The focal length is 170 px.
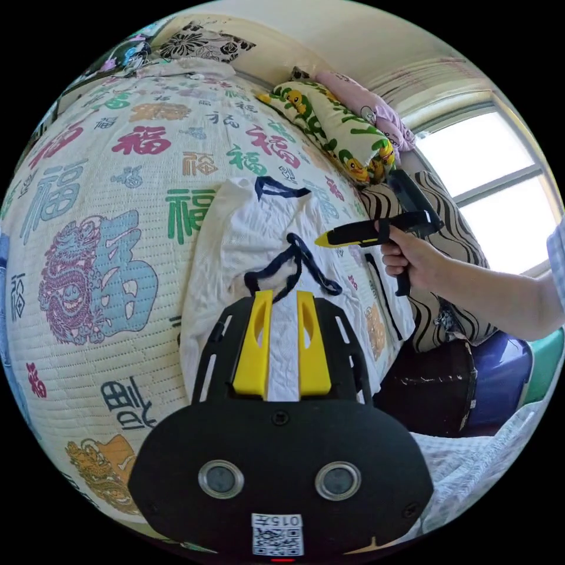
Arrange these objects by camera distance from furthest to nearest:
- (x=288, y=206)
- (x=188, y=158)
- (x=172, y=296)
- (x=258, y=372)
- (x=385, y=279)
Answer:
(x=385, y=279), (x=288, y=206), (x=188, y=158), (x=172, y=296), (x=258, y=372)

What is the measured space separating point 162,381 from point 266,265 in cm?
19.1

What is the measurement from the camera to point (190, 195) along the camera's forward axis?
18.5 cm

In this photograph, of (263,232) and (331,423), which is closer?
(331,423)

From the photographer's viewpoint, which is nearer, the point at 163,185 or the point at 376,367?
the point at 163,185

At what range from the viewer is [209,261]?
7.19 inches

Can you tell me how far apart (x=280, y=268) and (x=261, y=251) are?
1.49 inches

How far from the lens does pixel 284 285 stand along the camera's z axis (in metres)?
0.240

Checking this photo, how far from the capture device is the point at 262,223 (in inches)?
9.67

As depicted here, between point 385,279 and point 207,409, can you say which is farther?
point 385,279

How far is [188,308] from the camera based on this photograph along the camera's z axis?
0.155 metres

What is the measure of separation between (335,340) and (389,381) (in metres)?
0.666

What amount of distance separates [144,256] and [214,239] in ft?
0.288

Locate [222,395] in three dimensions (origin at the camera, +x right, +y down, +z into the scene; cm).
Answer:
(-2.6, 4.4, 5.6)

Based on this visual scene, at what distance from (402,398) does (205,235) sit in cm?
75.6

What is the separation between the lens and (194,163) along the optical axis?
19.7cm

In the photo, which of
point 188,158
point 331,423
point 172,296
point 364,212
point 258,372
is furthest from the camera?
point 364,212

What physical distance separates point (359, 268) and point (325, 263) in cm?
17.3

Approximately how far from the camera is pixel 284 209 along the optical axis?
28.8 cm

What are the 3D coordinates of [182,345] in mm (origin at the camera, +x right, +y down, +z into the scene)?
(-103, 58, 140)

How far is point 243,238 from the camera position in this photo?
218 millimetres

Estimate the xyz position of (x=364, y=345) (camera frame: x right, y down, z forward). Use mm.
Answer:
(181, 132, 339)

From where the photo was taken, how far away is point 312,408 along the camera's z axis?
1.88 inches
